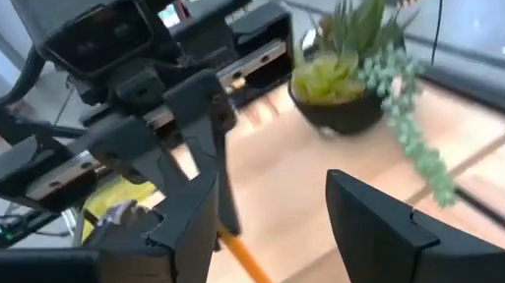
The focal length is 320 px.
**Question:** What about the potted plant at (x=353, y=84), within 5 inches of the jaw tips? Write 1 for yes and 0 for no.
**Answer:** 0

